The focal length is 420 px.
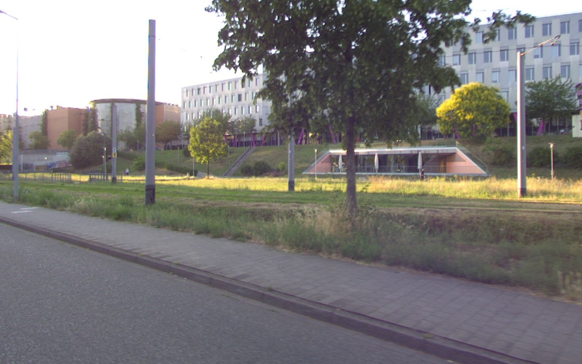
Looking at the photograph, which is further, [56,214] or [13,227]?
[56,214]

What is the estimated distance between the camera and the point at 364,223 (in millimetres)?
7716

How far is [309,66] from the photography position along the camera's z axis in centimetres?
644

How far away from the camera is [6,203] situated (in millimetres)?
17268

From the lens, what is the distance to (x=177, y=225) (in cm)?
978

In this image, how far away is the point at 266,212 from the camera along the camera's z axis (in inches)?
485

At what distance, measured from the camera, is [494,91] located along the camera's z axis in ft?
202

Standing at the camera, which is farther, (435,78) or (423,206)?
(423,206)

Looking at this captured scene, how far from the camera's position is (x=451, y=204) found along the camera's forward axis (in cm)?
1397

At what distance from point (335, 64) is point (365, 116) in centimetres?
98

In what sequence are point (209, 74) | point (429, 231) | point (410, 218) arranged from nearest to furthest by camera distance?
point (209, 74), point (429, 231), point (410, 218)

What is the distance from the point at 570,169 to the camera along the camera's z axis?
49.5 m

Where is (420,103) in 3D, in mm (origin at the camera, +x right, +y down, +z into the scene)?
(2228, -1315, 7152)

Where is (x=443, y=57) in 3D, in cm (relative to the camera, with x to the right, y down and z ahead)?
(236, -187, 639)

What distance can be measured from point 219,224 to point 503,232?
21.2ft

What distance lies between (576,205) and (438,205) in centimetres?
443

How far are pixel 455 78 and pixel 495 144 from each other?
201ft

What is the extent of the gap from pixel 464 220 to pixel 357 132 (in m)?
3.34

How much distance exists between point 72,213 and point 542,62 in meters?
80.1

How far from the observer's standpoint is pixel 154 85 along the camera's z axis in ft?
50.1

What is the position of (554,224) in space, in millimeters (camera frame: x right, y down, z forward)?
(6021, 932, 9571)

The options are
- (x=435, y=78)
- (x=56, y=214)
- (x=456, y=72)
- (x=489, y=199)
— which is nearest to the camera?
(x=435, y=78)

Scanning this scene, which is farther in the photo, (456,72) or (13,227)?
(13,227)
